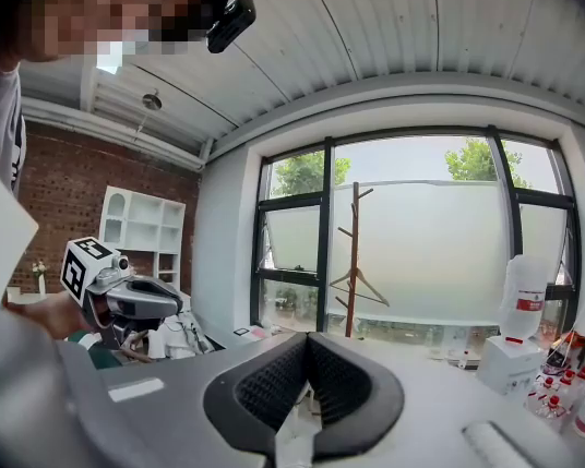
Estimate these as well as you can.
Guess how far the surface at (392, 131) is from the lens. Use feet. Just the number.
Answer:
4.5
Give me the depth of the surface at (431, 204). Use feet. Just the number.
Answer:
3.7
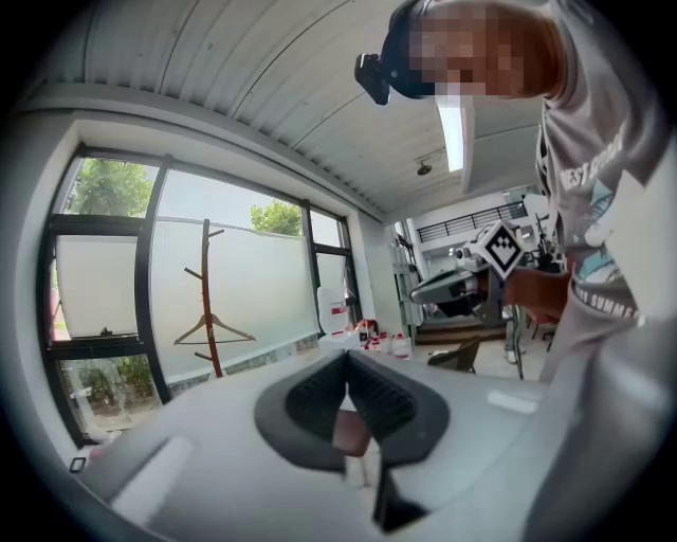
Guess how far the surface at (436, 348) is from the lens. Use feet. Just the number.
Answer:
7.2
Give me the depth of the surface at (216, 375). Use feet. Just the number.
Answer:
1.9
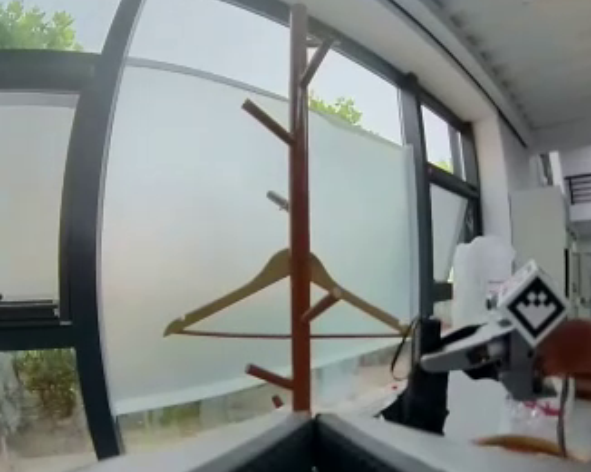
Guess how far the surface at (87, 271) is from the lens. Use feet. Just the number.
Answer:
2.2
Give me the depth of the surface at (461, 164). Use feet. Just the number.
Answer:
7.1
